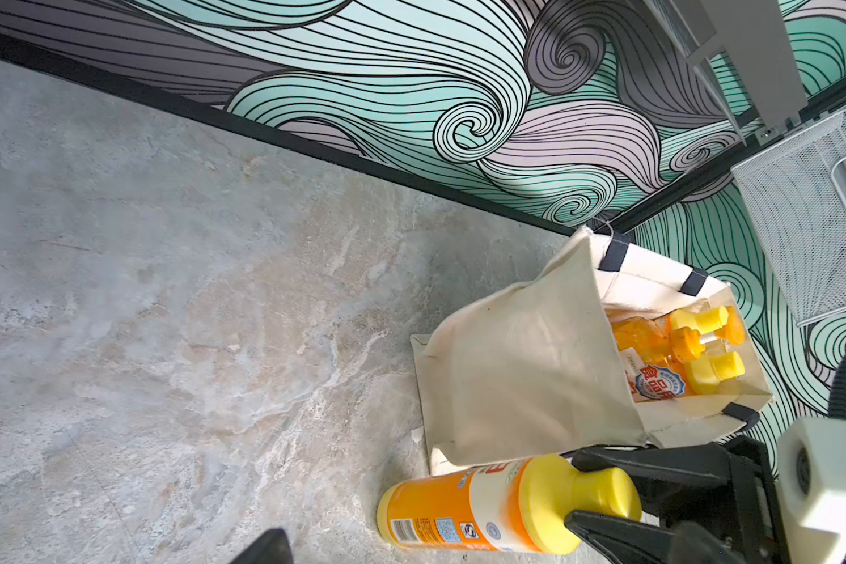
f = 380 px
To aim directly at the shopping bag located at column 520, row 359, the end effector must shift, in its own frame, down.
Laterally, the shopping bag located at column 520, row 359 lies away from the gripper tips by 3 cm right.
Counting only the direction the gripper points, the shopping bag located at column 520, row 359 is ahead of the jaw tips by 21 cm.
